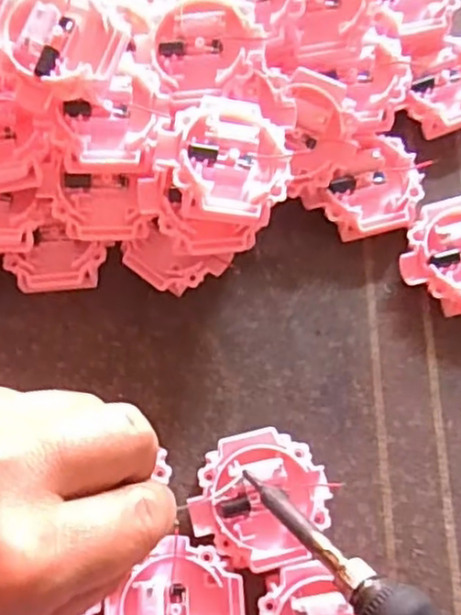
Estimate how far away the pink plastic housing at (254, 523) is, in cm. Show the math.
Edge pixels: (188, 500), (329, 500)
True size: about 5.7 cm
Size in the image = 329 - 188 = 141 px
Focal length: about 650 px
Depth = focal length * true size / size in the image = 650 * 5.7 / 141 = 26.3 cm
